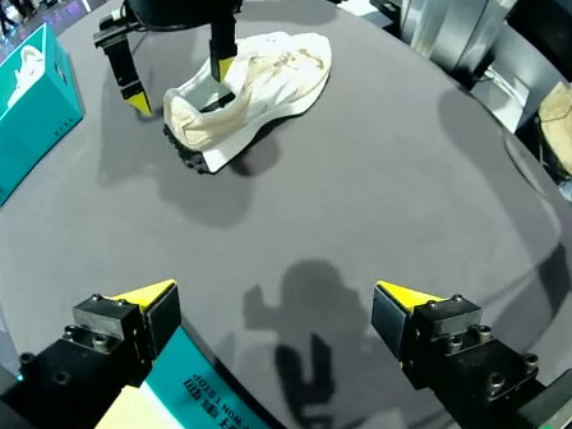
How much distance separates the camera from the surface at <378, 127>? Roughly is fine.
0.37 m
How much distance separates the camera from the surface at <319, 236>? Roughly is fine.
0.32 m
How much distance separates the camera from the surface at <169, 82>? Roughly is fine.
0.41 m
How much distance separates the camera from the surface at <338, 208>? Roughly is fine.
0.33 m
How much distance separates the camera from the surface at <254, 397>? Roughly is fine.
0.26 m
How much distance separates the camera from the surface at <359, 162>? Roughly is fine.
0.35 m
